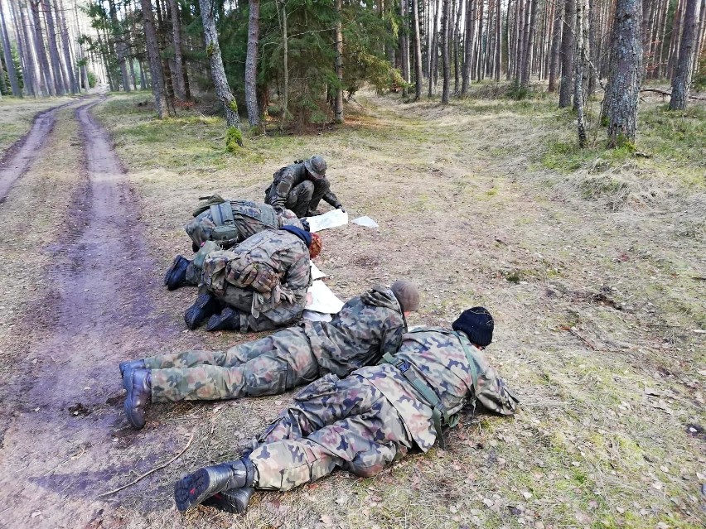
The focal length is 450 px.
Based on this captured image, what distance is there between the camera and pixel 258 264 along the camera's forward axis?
4.41 metres

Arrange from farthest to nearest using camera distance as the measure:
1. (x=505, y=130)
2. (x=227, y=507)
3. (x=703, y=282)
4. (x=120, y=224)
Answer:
(x=505, y=130) > (x=120, y=224) > (x=703, y=282) > (x=227, y=507)

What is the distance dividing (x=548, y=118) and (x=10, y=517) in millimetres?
16854

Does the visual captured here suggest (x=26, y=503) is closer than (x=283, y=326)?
Yes

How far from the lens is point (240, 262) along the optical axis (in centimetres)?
438

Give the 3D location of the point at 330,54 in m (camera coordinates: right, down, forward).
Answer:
(-0.81, -7.52, 16.20)

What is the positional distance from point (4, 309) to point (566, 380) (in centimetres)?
610

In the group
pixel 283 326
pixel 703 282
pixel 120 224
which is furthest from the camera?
pixel 120 224

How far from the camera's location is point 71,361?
4320 millimetres

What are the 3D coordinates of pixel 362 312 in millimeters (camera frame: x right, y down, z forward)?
(80, 403, 3803)

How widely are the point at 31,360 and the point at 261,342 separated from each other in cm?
241

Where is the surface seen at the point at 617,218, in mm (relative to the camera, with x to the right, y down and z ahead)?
(4604, -793, 7887)

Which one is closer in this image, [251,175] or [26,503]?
[26,503]

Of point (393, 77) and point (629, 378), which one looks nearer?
point (629, 378)

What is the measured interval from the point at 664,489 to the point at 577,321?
248cm

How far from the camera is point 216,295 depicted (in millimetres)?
4676

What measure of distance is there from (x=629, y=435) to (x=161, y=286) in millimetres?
5292

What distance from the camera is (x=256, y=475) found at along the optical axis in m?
2.63

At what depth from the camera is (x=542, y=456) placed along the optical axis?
3176 millimetres

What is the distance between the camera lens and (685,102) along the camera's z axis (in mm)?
13797

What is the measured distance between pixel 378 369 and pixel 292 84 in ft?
49.6

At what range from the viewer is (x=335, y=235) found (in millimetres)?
7762

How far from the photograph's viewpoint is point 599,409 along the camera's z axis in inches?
144
